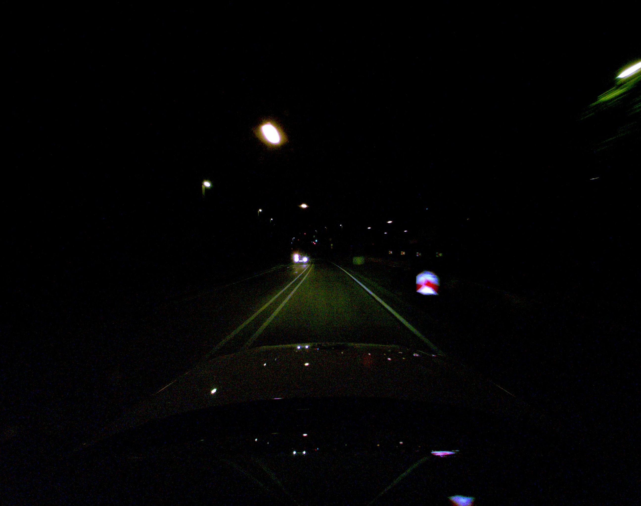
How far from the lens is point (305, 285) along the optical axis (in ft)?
37.4

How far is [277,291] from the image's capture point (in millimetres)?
9730

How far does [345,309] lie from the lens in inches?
253

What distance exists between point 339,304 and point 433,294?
2683mm

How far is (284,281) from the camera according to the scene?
44.9 feet

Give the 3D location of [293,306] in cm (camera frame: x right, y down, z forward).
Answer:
(-92, 158, 701)

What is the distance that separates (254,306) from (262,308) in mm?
419

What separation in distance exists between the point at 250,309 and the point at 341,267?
19.7 m

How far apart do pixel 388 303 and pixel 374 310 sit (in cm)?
87

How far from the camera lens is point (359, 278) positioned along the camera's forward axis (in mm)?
14529

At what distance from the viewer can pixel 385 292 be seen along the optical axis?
342 inches

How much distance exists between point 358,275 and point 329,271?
4.52 meters

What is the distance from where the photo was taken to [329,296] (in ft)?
27.7

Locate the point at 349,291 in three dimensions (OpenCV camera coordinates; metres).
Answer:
(0.96, 1.57, 9.46)

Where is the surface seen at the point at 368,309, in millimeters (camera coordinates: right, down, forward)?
(1184, 1552, 6544)

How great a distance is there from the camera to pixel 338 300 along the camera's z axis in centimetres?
787

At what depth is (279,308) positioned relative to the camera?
22.2 ft
